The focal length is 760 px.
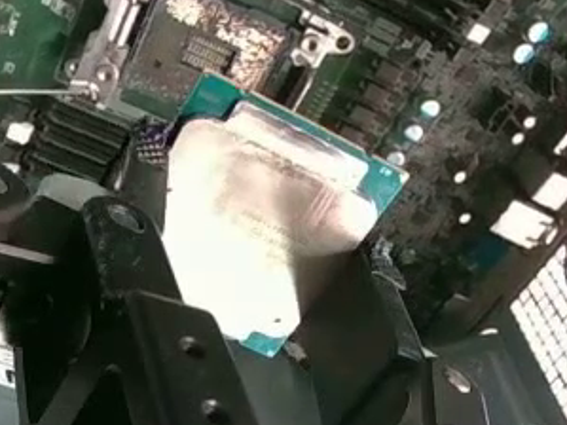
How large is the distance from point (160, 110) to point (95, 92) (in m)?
0.028

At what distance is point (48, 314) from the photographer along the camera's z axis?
0.107 m

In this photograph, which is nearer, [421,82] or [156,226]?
[156,226]

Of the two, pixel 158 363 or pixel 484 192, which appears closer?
pixel 158 363

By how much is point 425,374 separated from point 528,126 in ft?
0.748

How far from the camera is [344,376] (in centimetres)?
13.6

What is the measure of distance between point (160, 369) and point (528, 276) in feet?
0.938

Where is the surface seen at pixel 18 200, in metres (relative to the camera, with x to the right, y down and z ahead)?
(-0.036, -0.002, 0.100)

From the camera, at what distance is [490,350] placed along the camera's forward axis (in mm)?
329

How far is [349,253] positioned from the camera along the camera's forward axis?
152 mm

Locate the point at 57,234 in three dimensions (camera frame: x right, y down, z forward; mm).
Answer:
(-33, 3, 109)

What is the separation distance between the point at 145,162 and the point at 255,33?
182 mm

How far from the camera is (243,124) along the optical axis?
13.7 centimetres

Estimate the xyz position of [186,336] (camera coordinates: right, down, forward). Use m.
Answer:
(-0.011, 0.014, 0.087)

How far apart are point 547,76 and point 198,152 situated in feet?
0.738

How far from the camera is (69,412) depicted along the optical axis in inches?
3.64

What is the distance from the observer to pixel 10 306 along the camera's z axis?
102 millimetres

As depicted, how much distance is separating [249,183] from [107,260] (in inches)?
1.88

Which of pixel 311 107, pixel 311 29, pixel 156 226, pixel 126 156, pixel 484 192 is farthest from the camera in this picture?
pixel 484 192

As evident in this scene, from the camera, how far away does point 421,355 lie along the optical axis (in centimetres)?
12.7

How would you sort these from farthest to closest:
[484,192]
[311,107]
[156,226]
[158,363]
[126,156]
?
[484,192] → [311,107] → [126,156] → [156,226] → [158,363]

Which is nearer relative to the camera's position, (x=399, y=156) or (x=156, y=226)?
(x=156, y=226)

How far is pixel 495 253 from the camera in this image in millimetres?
359
